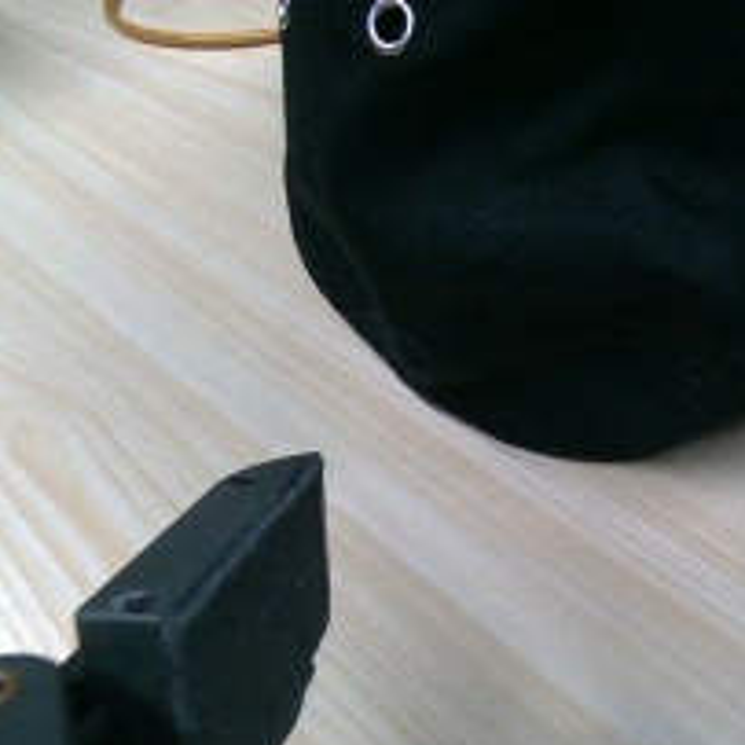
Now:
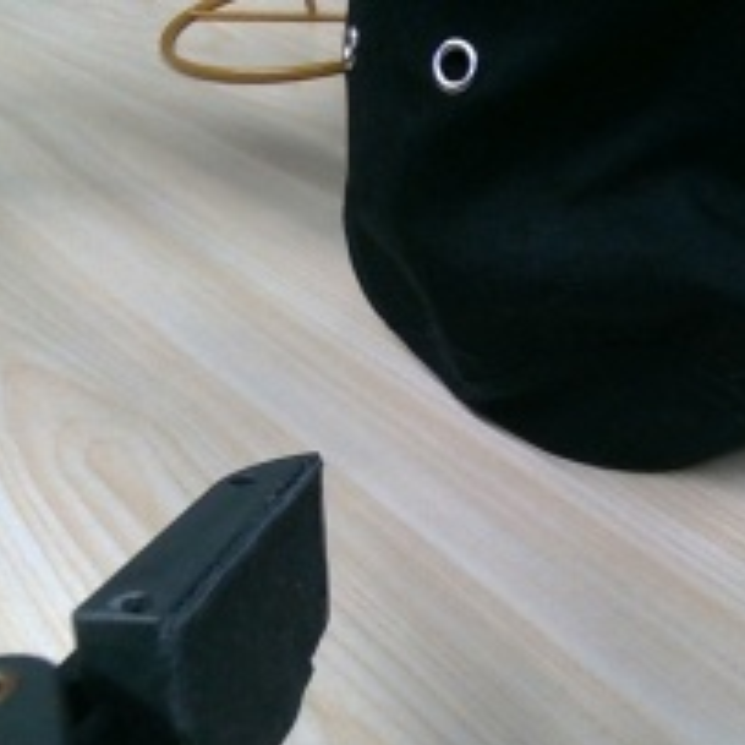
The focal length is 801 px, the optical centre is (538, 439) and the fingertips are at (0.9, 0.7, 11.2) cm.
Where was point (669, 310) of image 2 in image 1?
[623, 293]
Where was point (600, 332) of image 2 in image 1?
[551, 315]
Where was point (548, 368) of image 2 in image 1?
[498, 354]
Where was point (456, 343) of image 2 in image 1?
[400, 325]
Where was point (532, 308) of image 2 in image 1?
[479, 289]
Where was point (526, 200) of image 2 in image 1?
[470, 173]
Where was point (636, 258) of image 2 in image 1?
[588, 238]
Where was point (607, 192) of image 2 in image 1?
[556, 166]
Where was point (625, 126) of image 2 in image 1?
[576, 94]
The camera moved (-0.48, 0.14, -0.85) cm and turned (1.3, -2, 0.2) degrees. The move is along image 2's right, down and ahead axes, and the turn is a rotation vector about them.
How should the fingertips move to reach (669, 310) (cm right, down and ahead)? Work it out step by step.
Match in image 1: (623, 293)
Lens distortion: small, but the point shifts too little to triangulate reliably
Depth ~ 14.8 cm
Right of the camera = (x - centre x) * depth / focal length = (669 - 538) * 14.8 / 801 = 2.4 cm
Down from the camera = (y - centre y) * depth / focal length = (310 - 439) * 14.8 / 801 = -2.4 cm
Offset = (right, down, depth) - fingertips = (2.4, -2.4, 14.8) - (0.9, 0.7, 11.2) = (1.5, -3.1, 3.6) cm
If I closed now, would that point be between the fingertips? no
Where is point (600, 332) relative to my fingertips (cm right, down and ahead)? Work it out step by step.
Match in image 1: (551, 315)
Lens distortion: small
With the camera's turn undone = (551, 315) rotated by (-1.3, 2, -0.2) degrees = (579, 333)
Parallax in x = 579 - 600 = -21 px
Pixels from centre = 579 - 538 = 41 px
Depth = (focal length * move right - pixels from centre * move ahead) / parallax = (801 * (-0.48) - 41 * (-0.85)) / (-21) = (-384.48 - (-34.85)) / (-21) = -349.63 / (-21) = 16.6 cm
Right of the camera = (x - centre x) * depth / focal length = (600 - 538) * 16.6 / 801 = 1.3 cm
Down from the camera = (y - centre y) * depth / focal length = (332 - 439) * 16.6 / 801 = -2.2 cm
Offset = (right, down, depth) - fingertips = (1.3, -2.2, 16.6) - (0.9, 0.7, 11.2) = (0.4, -2.9, 5.4) cm
If I closed now, would that point be between the fingertips? no
